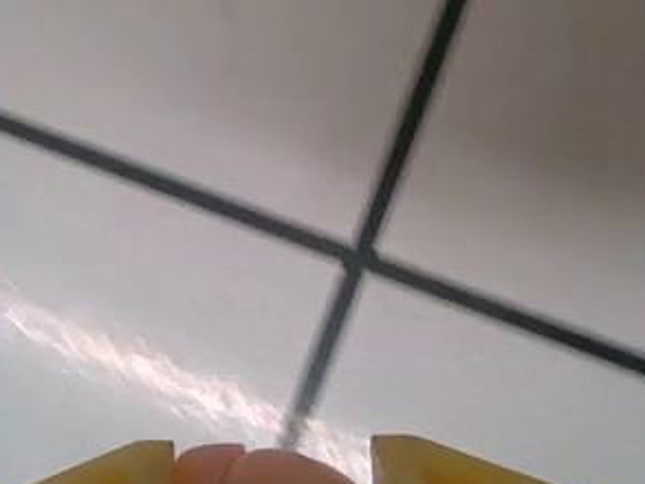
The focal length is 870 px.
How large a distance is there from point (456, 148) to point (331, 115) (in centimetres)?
2.2

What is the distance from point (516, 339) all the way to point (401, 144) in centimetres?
3.9

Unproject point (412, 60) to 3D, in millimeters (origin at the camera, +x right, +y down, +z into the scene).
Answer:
(15, -30, 143)

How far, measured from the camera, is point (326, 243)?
15.3 centimetres

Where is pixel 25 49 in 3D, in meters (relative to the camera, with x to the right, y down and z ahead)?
(-0.053, -0.035, 0.151)

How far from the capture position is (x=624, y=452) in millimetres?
157

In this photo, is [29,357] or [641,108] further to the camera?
[29,357]

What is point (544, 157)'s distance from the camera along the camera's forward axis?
0.14 metres

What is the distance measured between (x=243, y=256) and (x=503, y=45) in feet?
0.19

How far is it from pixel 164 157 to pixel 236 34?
0.084 ft

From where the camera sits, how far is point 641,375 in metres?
0.15

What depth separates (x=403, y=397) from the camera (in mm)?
159

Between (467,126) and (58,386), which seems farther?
(58,386)

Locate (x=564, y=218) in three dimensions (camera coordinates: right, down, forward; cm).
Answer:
(4.0, -0.4, 14.7)

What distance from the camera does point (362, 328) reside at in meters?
0.16

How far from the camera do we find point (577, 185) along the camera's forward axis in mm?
145

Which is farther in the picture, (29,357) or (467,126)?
(29,357)

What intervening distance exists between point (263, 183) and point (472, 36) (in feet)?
0.14

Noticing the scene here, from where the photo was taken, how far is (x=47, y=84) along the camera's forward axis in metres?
0.15

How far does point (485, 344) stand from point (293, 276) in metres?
0.04

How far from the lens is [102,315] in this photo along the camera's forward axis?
16.2cm
